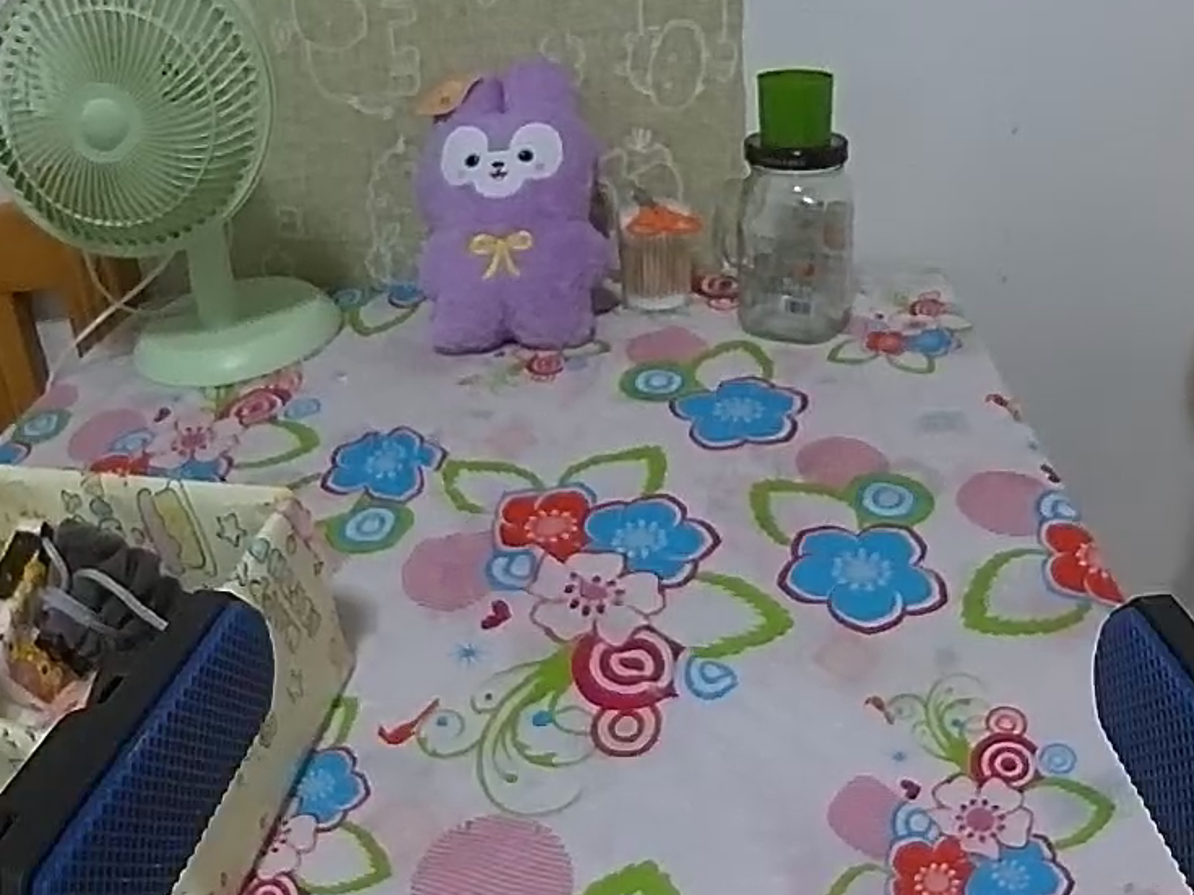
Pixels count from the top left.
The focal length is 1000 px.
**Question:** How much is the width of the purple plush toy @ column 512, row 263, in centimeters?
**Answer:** About 12.5 cm.

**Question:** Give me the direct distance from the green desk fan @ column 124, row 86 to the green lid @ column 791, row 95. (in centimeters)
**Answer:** About 43.6 cm.

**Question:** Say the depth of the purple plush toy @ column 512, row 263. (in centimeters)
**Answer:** About 69.5 cm.

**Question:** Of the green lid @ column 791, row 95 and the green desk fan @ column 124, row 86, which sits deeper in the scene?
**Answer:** The green lid.

